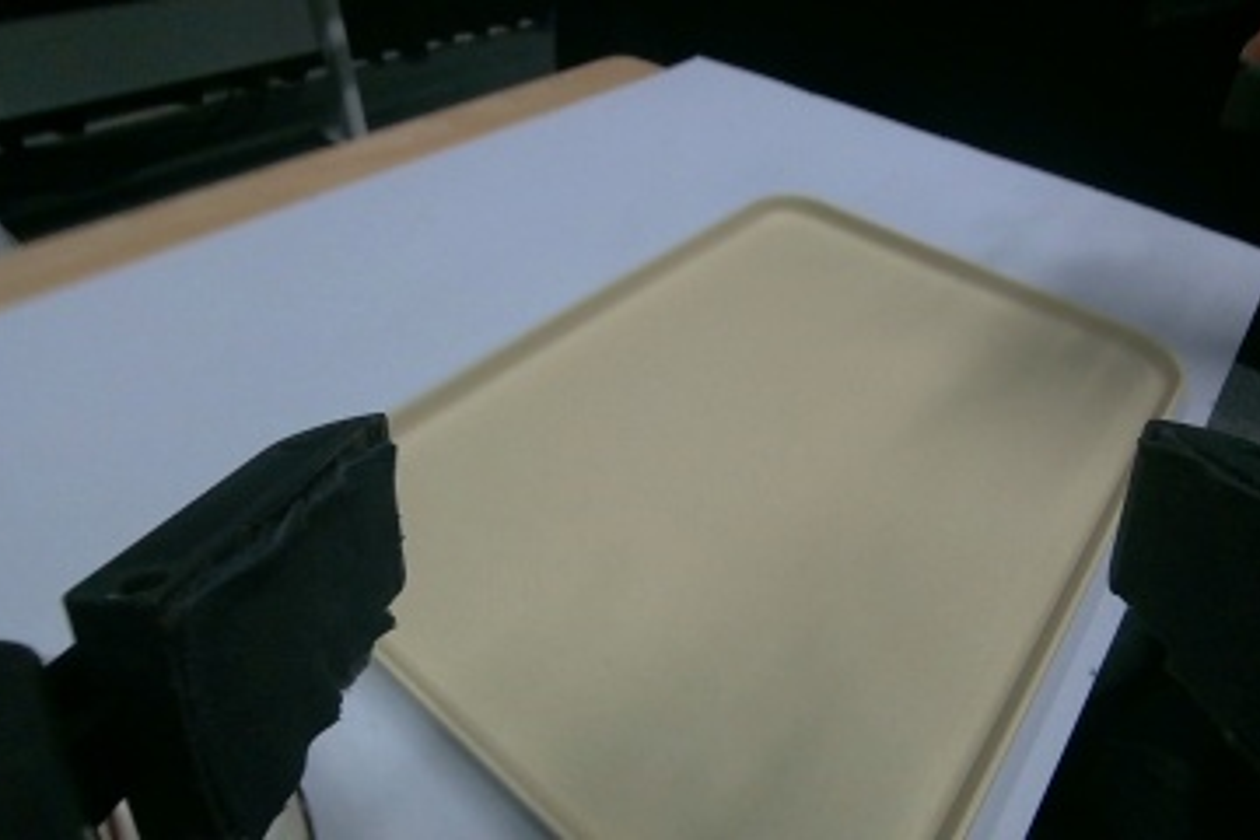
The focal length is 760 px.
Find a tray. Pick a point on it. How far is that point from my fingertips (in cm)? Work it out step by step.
Where the fingertips would meet: pixel (750, 470), depth ≈ 11.4 cm
Tray: pixel (785, 456), depth ≈ 33.9 cm
Forward = object depth - fingertip depth = 33.9 - 11.4 = 22.5 cm
Right of the fingertips ≈ 3.5 cm
Down from the fingertips ≈ 0.9 cm
Straight-line distance = sqrt(forward^2 + right^2 + down^2) = sqrt(22.5^2 + 3.5^2 + 0.9^2) = 22.8 cm
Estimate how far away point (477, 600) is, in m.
0.275
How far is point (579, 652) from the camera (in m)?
0.263
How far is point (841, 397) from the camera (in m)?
0.371
